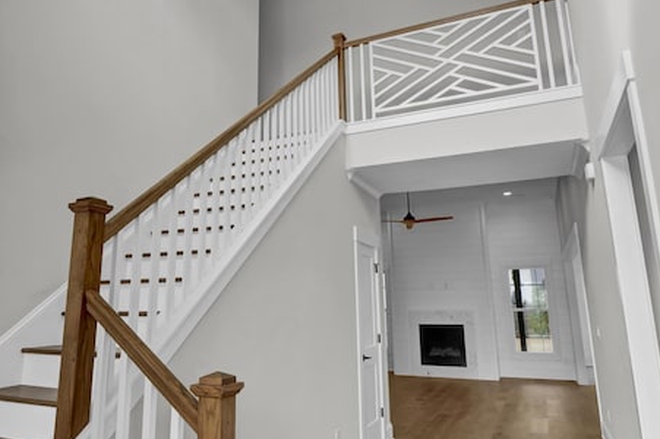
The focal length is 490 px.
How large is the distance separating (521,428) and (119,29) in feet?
19.5

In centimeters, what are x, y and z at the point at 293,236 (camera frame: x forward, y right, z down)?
(357, -27, 12)

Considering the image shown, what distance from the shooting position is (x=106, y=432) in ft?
6.45

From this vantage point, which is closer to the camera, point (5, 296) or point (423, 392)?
point (5, 296)

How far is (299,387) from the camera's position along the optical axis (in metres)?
3.43

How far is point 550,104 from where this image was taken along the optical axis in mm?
4175

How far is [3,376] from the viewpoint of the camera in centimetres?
272

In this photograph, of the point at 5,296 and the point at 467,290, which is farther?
the point at 467,290

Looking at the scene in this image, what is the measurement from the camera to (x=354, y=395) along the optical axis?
14.5 ft

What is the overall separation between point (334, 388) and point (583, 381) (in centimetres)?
703

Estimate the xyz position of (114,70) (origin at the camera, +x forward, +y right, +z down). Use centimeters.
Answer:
(386, -177, -122)

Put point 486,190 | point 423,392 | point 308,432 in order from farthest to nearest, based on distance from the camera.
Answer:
point 486,190, point 423,392, point 308,432

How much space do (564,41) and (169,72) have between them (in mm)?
3533

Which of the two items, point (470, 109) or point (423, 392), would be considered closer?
point (470, 109)

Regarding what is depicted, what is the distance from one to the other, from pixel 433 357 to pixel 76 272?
9.34 metres

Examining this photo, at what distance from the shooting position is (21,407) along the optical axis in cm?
242

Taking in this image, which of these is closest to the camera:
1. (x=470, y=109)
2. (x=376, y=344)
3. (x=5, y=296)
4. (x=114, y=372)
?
(x=114, y=372)

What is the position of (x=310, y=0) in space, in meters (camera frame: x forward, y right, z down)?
(7.51, -0.31, -3.42)

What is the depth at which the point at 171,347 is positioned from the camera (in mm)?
2270

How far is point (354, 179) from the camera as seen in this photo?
492 centimetres

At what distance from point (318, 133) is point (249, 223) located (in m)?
1.55

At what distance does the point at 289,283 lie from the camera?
3.43 m

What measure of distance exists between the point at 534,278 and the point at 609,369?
584 centimetres
